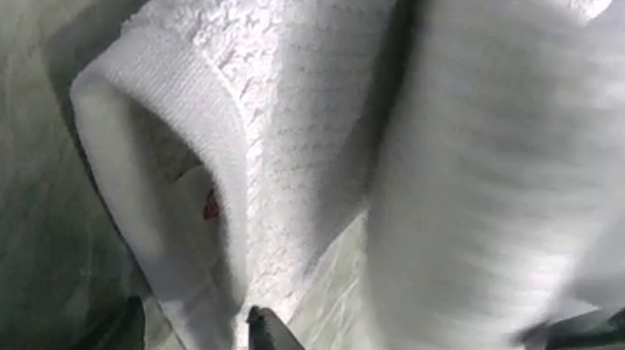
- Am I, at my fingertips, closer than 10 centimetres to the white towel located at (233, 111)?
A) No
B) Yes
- B) Yes
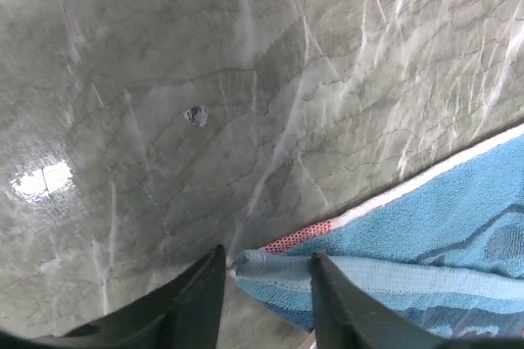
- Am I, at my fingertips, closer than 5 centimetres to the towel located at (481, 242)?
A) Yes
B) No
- B) No
